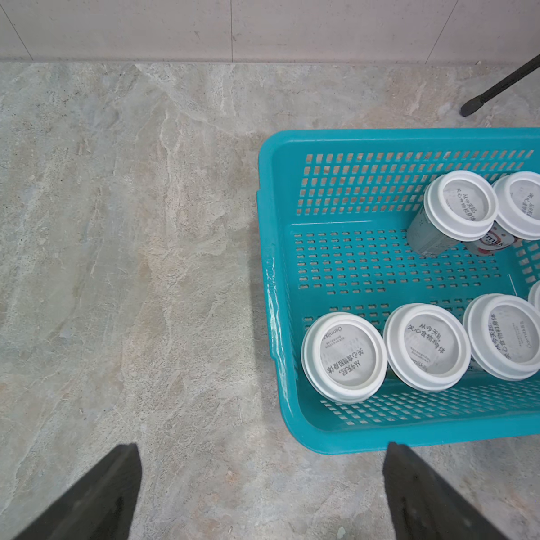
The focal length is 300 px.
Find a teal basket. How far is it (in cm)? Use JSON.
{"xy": [343, 181], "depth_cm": 32.7}
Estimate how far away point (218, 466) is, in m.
0.28
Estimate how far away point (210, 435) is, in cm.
29.1
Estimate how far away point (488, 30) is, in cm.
47.1
